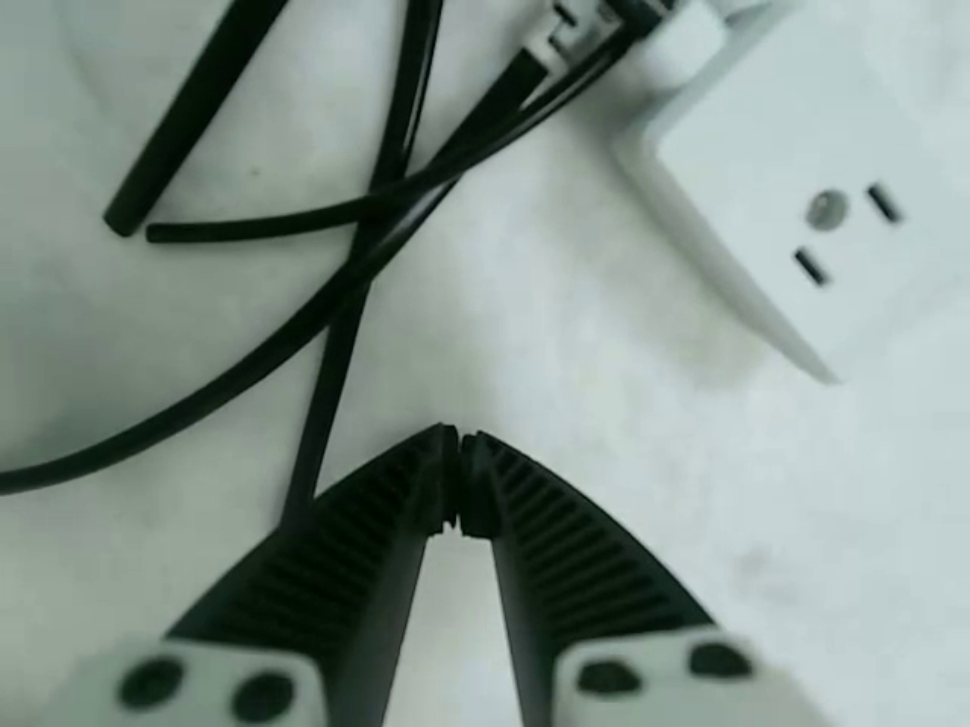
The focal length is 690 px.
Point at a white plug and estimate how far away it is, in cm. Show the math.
Pixel: (779, 165)
Edge pixels: (700, 70), (914, 314)
Apparent size = sqrt((914 - 700)^2 + (314 - 70)^2) = 325 px
Physical size ≈ 4.9 cm
Depth = focal length * physical size / apparent size = 690 * 4.9 / 325 = 10.4 cm
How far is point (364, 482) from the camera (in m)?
0.111
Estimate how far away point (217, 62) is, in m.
0.108
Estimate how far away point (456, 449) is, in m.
0.130
